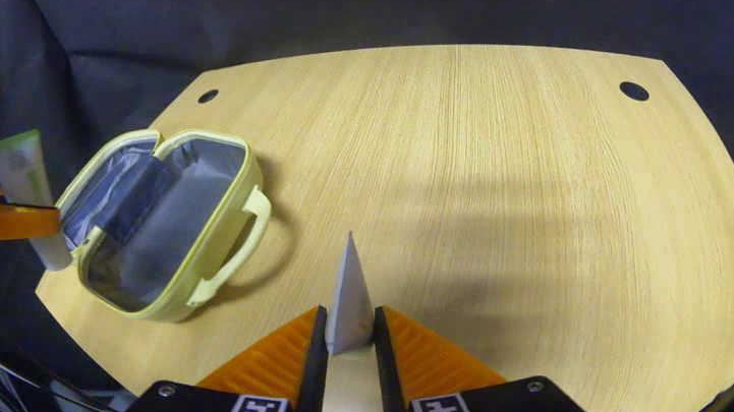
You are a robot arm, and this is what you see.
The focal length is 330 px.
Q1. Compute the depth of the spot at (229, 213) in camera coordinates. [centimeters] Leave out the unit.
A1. 34.1

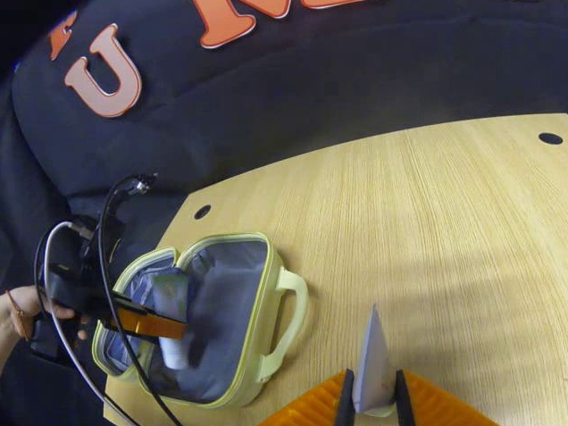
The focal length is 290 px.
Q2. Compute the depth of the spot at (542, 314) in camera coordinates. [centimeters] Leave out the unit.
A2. 20.4

